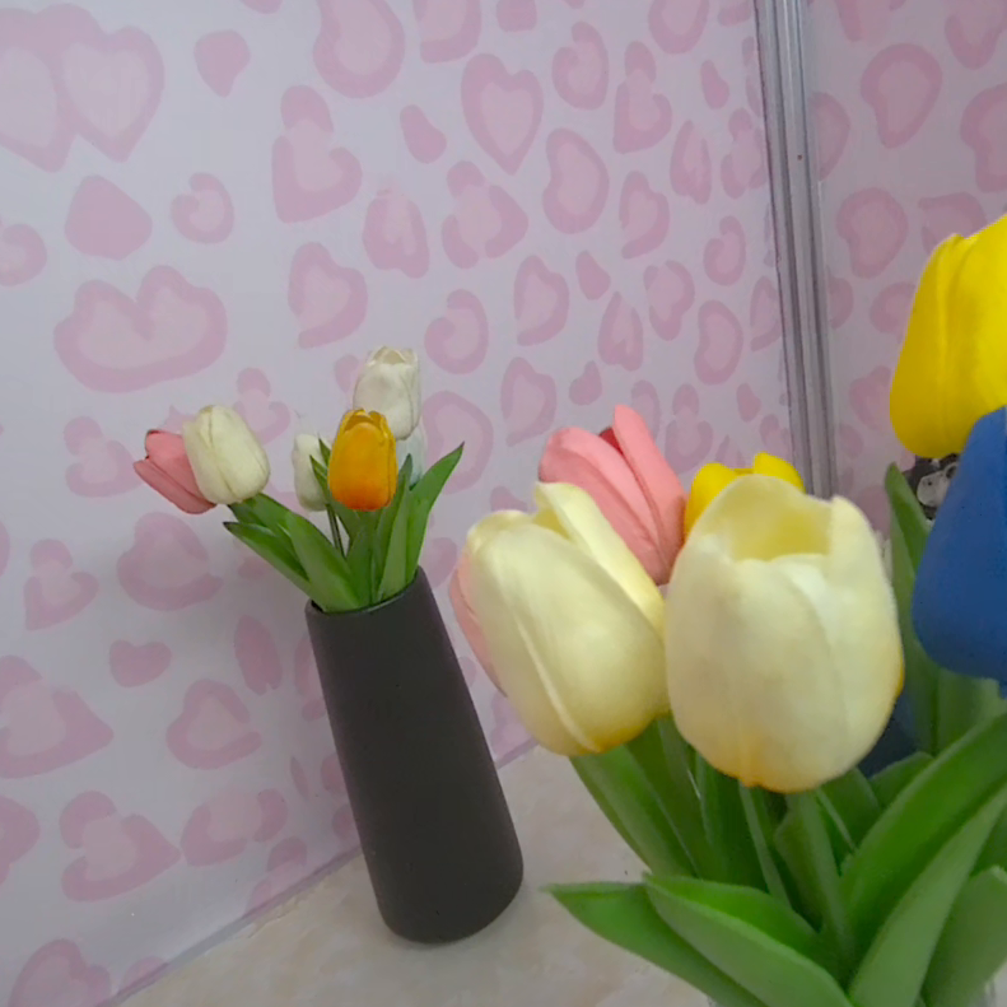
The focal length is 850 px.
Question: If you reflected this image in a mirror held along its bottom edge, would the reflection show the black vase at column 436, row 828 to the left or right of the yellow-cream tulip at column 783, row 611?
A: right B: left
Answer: B

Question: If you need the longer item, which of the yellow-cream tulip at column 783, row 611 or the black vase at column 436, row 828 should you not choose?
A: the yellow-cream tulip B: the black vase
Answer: A

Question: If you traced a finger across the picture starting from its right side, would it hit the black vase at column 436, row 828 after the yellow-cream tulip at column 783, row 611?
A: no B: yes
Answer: B

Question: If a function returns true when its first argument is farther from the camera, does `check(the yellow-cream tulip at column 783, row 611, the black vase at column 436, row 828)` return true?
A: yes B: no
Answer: B

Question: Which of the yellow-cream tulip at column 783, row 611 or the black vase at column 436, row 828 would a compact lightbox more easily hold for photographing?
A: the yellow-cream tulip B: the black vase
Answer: A

